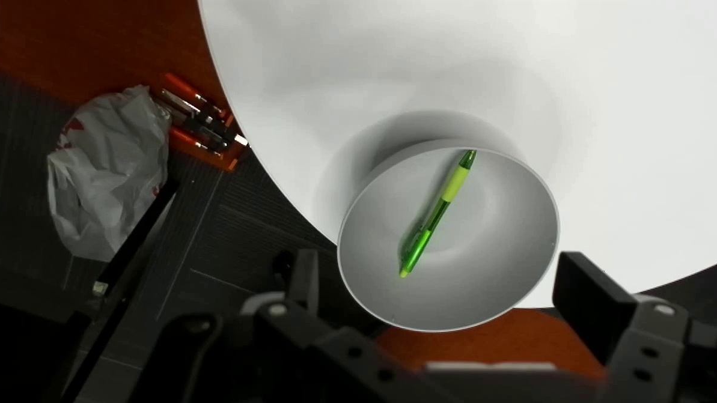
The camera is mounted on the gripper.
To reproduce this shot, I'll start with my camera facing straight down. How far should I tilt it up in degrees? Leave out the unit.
27
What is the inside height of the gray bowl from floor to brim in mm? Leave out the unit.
60
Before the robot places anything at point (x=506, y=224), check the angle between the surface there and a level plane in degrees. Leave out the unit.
54
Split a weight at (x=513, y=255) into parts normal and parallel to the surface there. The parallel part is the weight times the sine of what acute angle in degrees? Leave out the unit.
67
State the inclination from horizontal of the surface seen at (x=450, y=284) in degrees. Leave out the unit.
60
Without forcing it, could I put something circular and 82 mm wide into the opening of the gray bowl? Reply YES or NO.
YES
